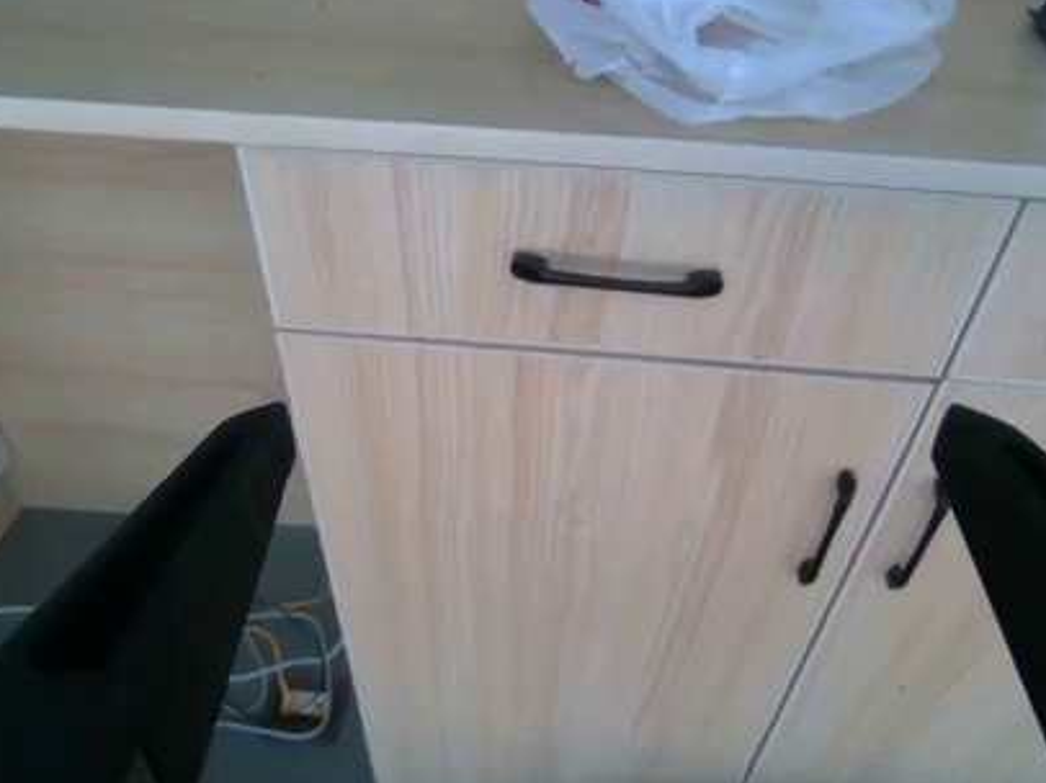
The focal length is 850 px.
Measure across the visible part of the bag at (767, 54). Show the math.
True size ≈ 21.6 cm
Edges: (562, 54), (936, 54)
Apparent size = 936 - 562 = 374 px
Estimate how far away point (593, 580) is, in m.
0.741
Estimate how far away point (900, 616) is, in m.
0.757
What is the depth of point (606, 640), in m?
0.806
